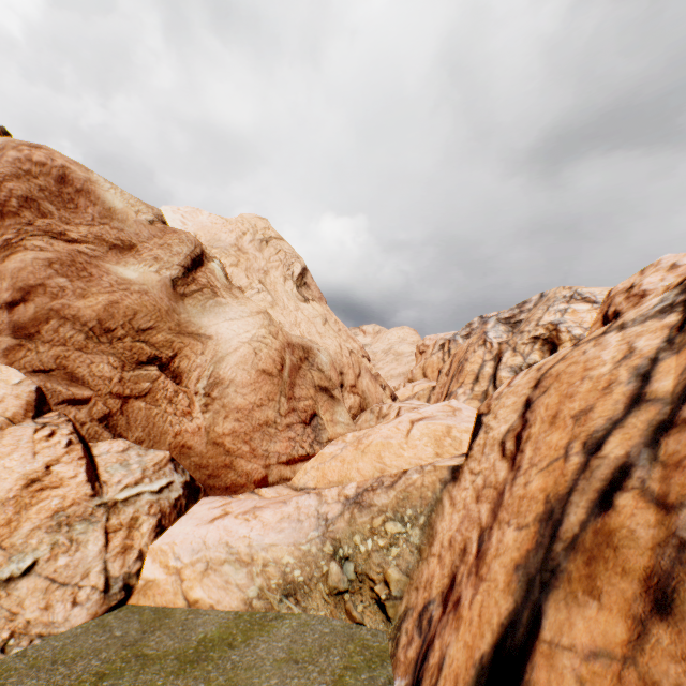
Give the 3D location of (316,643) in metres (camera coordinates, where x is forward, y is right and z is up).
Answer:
(6.81, -0.52, -5.97)

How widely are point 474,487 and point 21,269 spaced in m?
14.1

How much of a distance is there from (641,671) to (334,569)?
706 centimetres

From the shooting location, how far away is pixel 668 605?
7.45ft

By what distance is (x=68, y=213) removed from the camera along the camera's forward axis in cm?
1229

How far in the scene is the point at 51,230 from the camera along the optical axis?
456 inches

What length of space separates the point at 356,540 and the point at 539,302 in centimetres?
2543

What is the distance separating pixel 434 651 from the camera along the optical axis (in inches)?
195

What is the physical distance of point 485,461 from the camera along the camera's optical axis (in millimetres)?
6871

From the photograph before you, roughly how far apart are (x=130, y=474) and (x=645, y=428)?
11698mm

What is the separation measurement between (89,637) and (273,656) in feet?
12.6

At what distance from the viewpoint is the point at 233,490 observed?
41.4 ft

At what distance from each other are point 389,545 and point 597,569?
5.68 m

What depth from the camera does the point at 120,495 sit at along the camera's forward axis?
9.28 metres

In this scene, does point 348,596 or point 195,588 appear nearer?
point 348,596

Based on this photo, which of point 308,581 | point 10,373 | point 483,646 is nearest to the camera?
point 483,646

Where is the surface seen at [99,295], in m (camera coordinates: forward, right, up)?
(11.44, -8.13, 1.59)

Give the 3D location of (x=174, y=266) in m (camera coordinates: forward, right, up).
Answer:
(13.28, -6.54, 2.97)

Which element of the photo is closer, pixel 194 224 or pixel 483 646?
pixel 483 646

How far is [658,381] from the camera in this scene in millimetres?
3912

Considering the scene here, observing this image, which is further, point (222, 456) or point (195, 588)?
point (222, 456)

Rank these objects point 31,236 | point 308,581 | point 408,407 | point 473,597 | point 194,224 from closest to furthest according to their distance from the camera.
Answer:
point 473,597, point 308,581, point 31,236, point 408,407, point 194,224

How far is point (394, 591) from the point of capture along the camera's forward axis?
24.3ft
